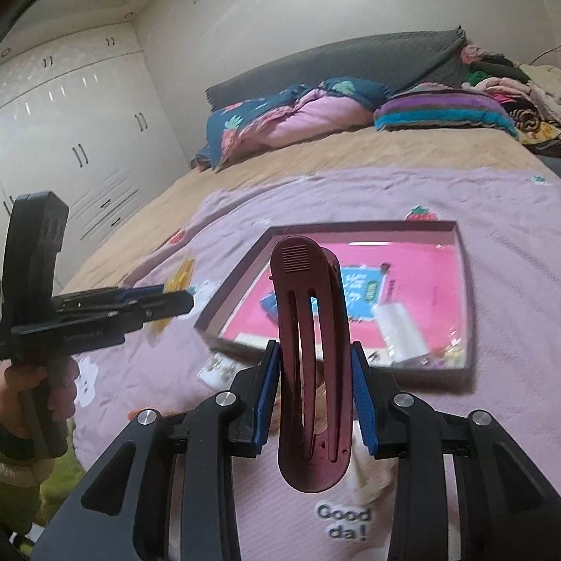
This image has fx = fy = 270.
(1) Between the white clip at [370, 475] and the image centre, which has the larger pixel x-coordinate, the centre or the object?
Solution: the object
(2) If the photo were rotated a quarter turn counterclockwise, would the white clip at [370, 475] end up nearer the bottom or top?
Solution: top
(3) If you slide a sheet of paper down over the printed photo from its top edge, which of the dark red hair clip at [312, 367] or the white clip at [370, 475] gets hidden first?
Solution: the dark red hair clip
(4) Suppose you skip the white clip at [370, 475] except when it is nearer the camera than the blue card at [362, 294]. Do you skip the white clip at [370, 475]?
Solution: no
